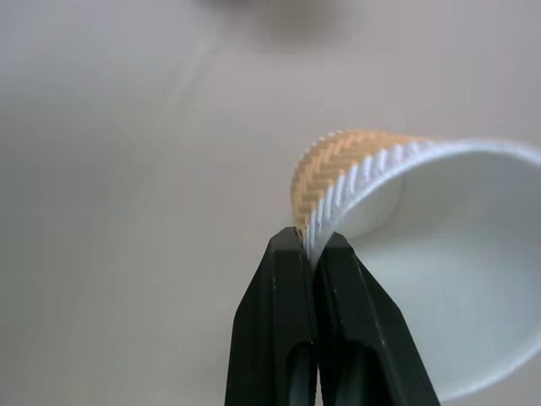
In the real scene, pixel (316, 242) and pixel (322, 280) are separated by 9mm, point to point.
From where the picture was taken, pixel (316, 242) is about 74mm away.
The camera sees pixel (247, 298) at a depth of 67mm.
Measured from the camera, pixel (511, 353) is 85mm away.
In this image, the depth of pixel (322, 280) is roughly 68mm.
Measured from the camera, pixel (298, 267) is 69mm away.
